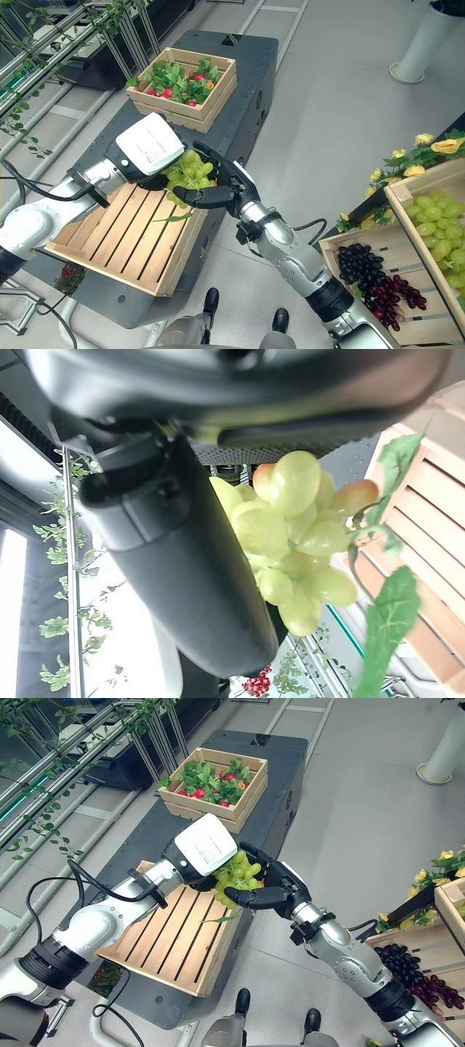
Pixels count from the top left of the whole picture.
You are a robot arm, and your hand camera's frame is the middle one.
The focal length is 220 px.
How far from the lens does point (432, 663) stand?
1.504ft

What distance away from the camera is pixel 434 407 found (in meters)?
0.268

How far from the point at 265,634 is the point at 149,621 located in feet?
0.307

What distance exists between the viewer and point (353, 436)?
0.188 ft

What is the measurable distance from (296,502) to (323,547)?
0.034 meters

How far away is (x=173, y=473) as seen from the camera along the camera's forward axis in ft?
0.164

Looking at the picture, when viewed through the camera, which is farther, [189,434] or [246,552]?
[246,552]

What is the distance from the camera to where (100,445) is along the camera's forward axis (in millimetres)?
50

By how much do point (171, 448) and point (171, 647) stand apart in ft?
0.428

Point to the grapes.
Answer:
(291, 532)

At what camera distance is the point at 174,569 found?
54 millimetres

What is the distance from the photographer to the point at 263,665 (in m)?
0.080

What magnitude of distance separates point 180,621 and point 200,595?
0.011 m

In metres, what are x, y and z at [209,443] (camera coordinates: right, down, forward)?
(-0.006, -0.024, 0.061)

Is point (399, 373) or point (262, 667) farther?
point (262, 667)

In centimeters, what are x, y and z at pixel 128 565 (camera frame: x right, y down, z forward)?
(-2.5, 0.9, 5.4)

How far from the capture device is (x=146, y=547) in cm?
5.0

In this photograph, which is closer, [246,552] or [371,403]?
[371,403]
